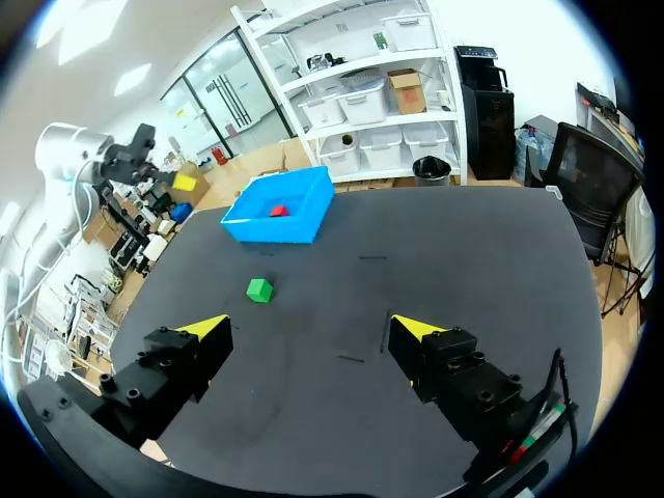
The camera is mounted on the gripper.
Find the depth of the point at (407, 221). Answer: Around 36.3 cm.
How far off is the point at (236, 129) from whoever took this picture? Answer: 348.7 cm.
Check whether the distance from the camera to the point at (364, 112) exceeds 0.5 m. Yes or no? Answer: yes
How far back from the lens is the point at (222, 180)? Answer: Approximately 321.0 cm.
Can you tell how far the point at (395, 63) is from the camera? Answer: Around 114.4 cm.
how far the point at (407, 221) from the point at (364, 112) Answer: They're about 108.7 cm apart.
